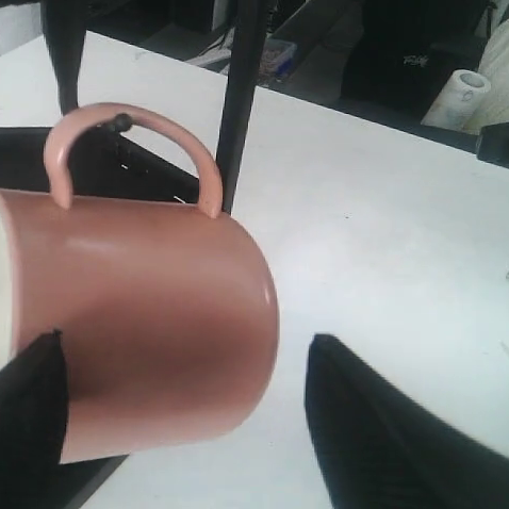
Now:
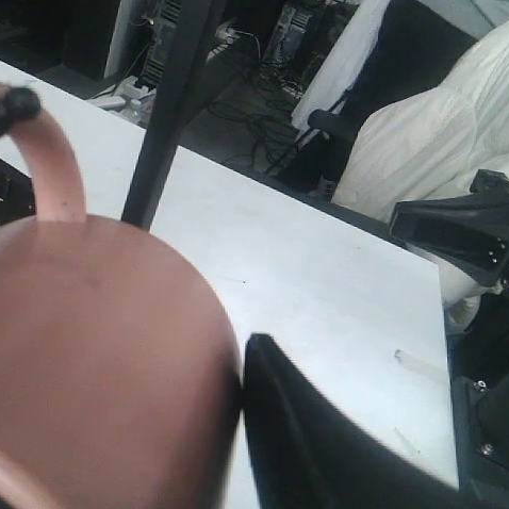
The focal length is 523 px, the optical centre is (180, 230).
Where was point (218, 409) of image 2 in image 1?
moved
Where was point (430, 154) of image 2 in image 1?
out of view
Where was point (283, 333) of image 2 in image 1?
[387, 261]
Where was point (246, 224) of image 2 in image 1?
[350, 162]
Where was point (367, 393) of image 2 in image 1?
[473, 311]
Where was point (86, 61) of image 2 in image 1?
[193, 15]
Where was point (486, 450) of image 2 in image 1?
out of view
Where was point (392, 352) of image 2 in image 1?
[503, 274]
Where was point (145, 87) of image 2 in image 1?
hidden
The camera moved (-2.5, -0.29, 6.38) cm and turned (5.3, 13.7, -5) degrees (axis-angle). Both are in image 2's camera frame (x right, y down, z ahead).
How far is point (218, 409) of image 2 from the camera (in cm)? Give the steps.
Same point in image 1: it moved, so can't triangulate
Estimated depth ≈ 9.6 cm
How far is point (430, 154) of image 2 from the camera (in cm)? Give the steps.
Same point in image 1: out of view, so can't triangulate
Estimated depth ≈ 106.3 cm
